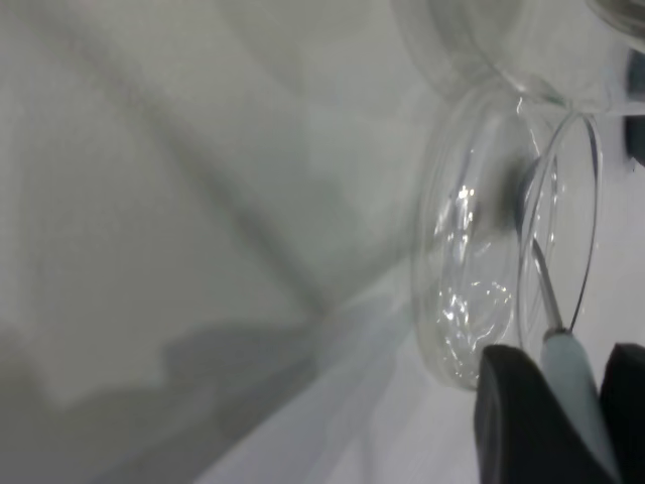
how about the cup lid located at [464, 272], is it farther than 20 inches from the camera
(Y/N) N.
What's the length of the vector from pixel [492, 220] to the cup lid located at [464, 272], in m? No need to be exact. Roughly 0.02 meters.
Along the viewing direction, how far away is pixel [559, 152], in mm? Roughly 248 millimeters.
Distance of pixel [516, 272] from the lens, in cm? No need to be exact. Roughly 22 centimeters.
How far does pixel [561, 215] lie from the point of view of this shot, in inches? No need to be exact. Roughly 10 inches.
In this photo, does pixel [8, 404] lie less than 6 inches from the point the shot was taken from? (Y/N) Y.
